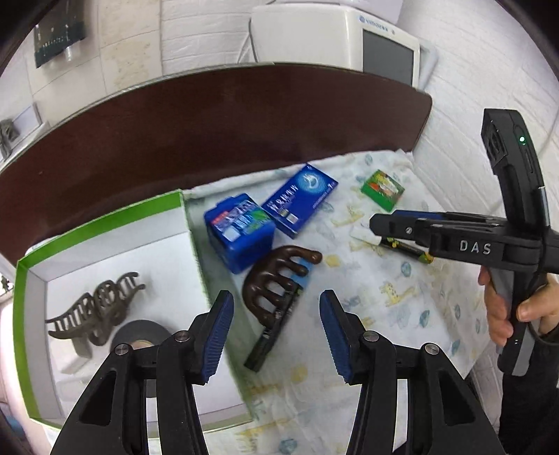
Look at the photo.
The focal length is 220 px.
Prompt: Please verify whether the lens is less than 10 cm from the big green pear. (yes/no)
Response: I can't spot any big green pear.

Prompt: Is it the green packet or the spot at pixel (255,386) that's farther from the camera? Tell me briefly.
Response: Looks like the green packet.

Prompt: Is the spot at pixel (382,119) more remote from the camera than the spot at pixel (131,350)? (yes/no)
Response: yes

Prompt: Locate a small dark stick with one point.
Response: (405,246)

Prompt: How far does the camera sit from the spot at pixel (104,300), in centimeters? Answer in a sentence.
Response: It's about 15.2 cm away.

